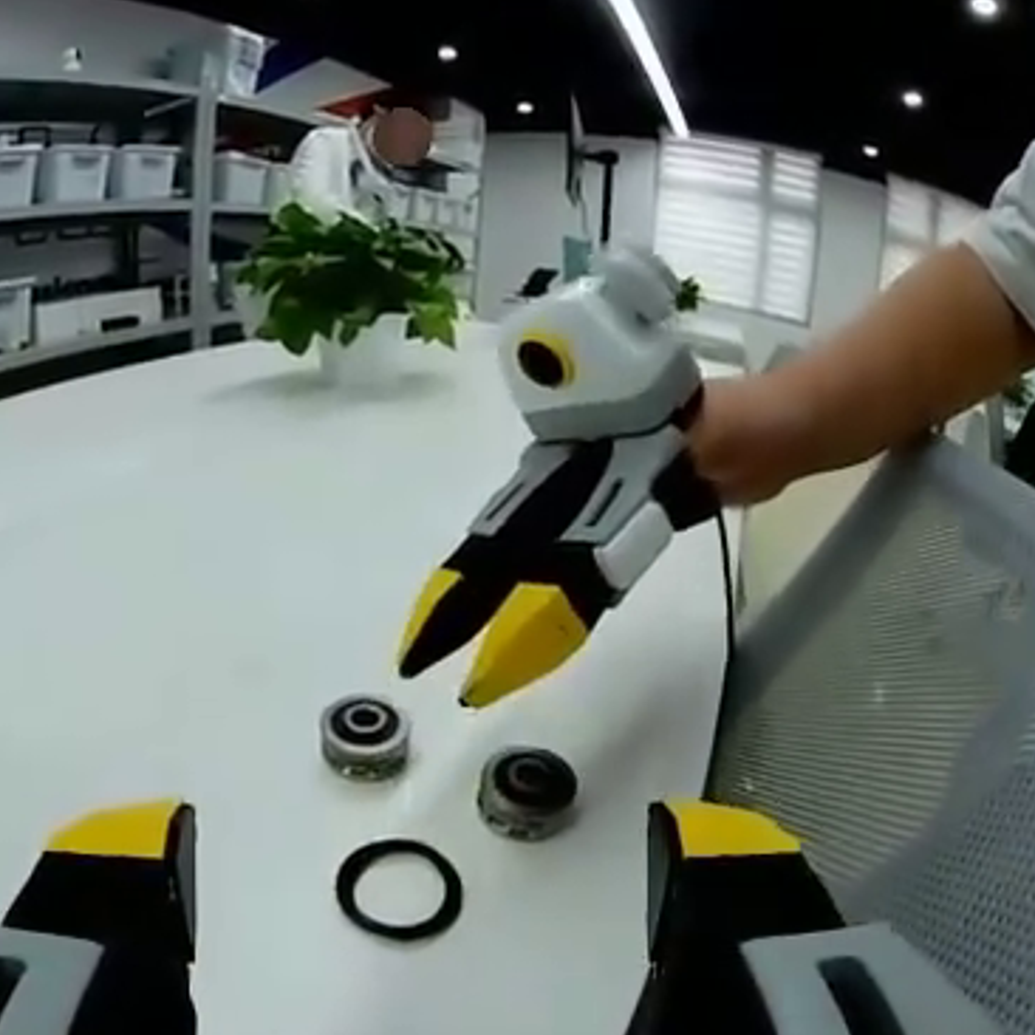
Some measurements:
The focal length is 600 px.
gripper aperture needed for the brighter wheel at column 363, row 739, in centimeters? -> around 3.9 cm
How far is the brighter wheel at column 363, row 739 from the darker wheel at column 533, row 793, in centimeters? -> around 7.9 cm
Tell me how far into the scene the brighter wheel at column 363, row 739 sits, measured from the camera. Answer in centimeters. -> around 25.5 cm
